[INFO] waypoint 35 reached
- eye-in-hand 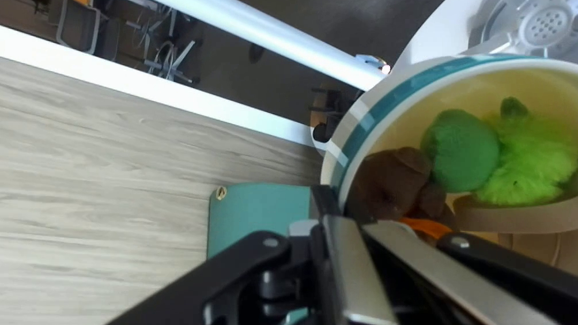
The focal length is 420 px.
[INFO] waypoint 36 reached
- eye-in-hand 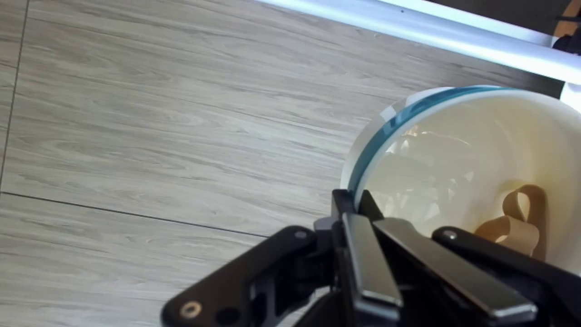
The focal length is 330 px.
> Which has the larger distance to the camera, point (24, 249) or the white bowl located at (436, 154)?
point (24, 249)
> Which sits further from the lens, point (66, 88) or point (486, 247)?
point (66, 88)
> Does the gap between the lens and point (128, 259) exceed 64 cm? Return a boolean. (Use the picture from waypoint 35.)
true
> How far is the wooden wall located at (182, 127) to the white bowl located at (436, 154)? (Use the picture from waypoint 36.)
124.3 cm
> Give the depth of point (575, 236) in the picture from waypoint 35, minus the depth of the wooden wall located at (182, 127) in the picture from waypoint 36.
-112.4 cm
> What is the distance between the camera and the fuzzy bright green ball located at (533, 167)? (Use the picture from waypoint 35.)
17.7 cm
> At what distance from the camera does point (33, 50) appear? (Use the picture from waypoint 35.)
123.7 cm
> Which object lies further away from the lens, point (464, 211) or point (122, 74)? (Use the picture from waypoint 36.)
point (122, 74)
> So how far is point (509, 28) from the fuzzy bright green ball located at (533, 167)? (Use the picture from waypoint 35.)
25.3 cm
